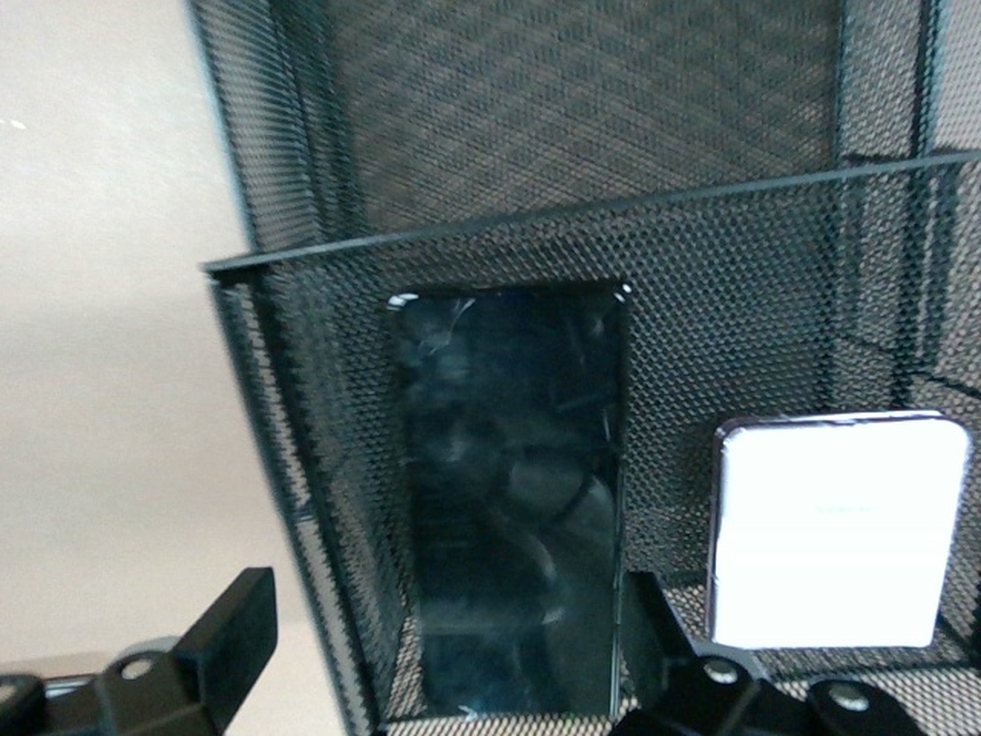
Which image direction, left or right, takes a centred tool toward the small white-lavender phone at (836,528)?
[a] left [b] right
b
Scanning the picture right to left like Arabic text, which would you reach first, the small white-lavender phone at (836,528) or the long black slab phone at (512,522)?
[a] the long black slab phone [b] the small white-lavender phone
b
